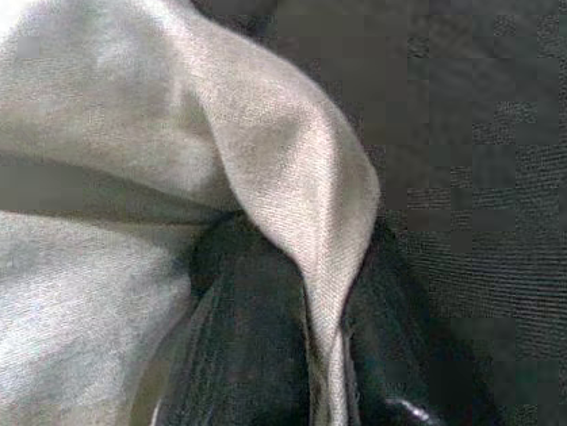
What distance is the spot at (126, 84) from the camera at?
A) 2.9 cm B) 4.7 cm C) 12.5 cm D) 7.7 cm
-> D
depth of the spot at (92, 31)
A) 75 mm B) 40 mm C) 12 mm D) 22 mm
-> A
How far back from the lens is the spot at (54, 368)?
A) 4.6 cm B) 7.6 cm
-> B
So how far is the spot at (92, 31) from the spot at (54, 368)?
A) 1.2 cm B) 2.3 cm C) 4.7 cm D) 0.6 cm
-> C
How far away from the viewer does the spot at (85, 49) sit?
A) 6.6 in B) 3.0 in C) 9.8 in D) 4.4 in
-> B
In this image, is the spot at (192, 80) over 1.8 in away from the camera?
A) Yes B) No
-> A
